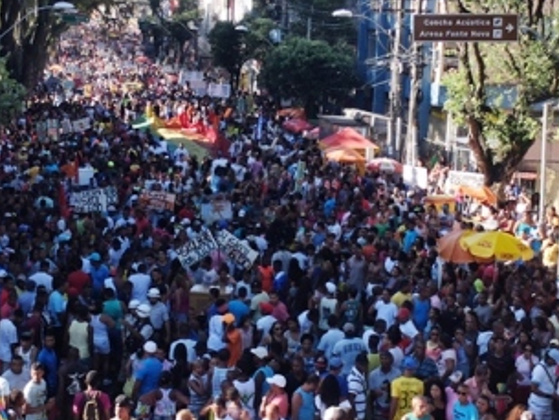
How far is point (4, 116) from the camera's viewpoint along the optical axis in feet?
70.8

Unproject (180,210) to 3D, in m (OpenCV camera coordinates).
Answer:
(-1.74, 0.00, 25.51)

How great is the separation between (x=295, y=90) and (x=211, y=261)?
4134cm

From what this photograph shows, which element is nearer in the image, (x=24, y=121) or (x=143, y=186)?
(x=143, y=186)

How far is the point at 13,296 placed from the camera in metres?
17.0

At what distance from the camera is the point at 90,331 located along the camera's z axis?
50.7 feet

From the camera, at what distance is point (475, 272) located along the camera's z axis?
834 inches

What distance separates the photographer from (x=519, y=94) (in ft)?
108

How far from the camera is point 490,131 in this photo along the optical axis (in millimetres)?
33454

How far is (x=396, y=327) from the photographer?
50.4 ft

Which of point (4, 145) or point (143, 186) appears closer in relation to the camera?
point (143, 186)

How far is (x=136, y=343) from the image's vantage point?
15455 millimetres

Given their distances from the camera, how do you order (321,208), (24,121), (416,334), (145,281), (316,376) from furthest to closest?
(24,121), (321,208), (145,281), (416,334), (316,376)

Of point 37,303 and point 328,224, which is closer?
point 37,303

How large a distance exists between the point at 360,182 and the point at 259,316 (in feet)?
49.6

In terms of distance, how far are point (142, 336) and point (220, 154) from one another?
21433mm

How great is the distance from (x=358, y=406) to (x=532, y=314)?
4.54 meters

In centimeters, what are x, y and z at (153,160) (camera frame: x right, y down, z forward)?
(-291, -114, 3328)

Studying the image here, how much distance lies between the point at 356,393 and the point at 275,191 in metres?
16.8

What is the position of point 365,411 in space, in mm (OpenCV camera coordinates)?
(801, 1878, 13601)

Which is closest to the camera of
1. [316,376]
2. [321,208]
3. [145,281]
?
[316,376]

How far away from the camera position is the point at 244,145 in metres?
38.4

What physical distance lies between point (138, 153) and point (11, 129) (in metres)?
6.44
